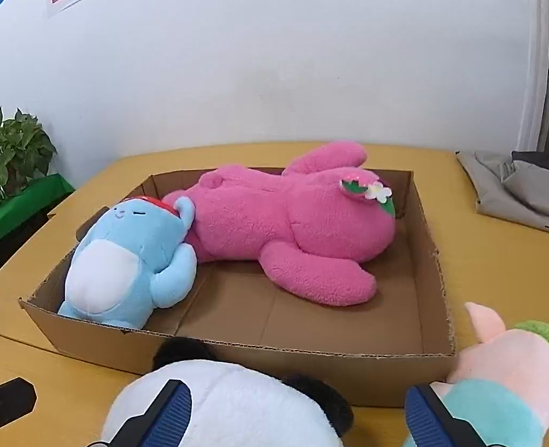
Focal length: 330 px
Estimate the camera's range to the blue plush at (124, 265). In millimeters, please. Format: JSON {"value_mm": 321}
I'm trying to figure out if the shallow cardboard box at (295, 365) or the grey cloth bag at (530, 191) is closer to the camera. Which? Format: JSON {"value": "shallow cardboard box"}
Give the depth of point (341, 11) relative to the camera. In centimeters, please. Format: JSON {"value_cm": 73.2}
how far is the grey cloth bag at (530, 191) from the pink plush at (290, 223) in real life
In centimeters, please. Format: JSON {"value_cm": 49.5}
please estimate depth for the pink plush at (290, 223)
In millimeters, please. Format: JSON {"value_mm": 383}
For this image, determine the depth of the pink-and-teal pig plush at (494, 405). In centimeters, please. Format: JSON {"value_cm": 14.3}
